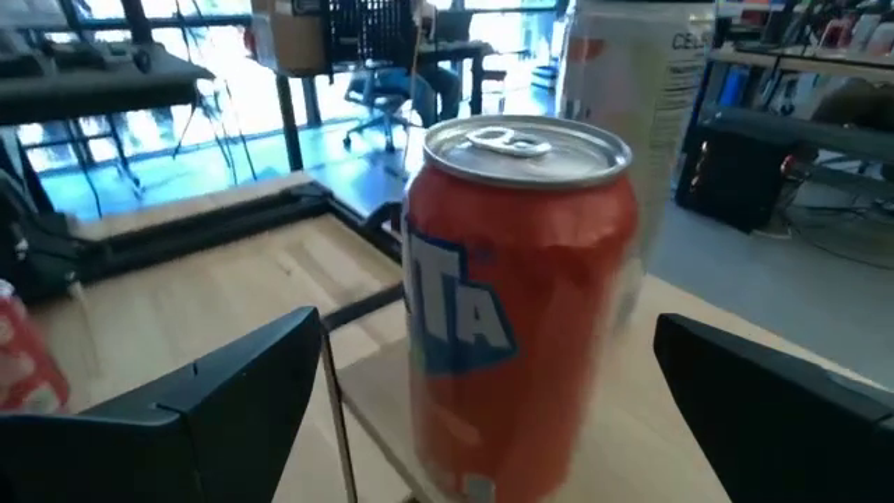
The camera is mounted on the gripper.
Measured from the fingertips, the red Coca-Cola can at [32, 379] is 406 millimeters away.
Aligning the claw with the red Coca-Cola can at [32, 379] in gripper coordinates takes 328 millimeters to the left and 151 millimeters down.
